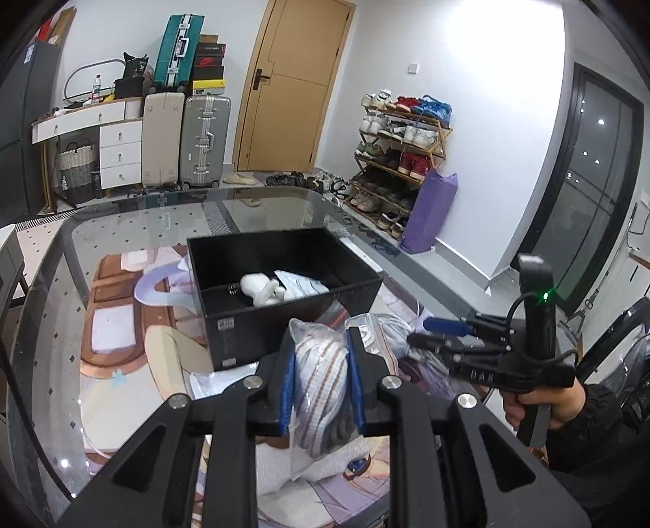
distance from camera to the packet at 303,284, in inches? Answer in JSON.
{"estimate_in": 11.7}
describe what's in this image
A black gripper holds a clear plastic bag with something white and striped over a glass table with an open black box on it, in a room with a shoe rack, suitcases and a wooden door.
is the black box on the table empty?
No, white items inside
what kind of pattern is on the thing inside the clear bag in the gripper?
Stripes
